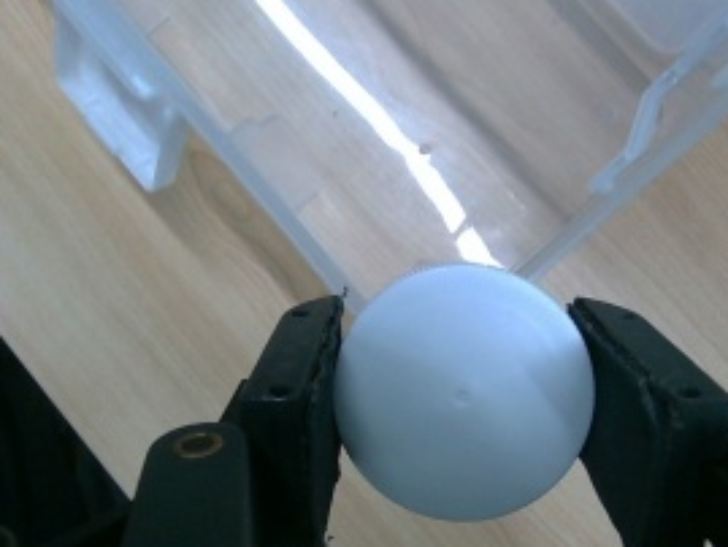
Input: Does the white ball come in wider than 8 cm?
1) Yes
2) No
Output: 2)
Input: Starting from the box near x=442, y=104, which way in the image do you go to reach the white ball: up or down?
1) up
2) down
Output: 2)
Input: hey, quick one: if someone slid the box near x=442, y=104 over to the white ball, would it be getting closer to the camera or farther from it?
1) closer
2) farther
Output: 1)
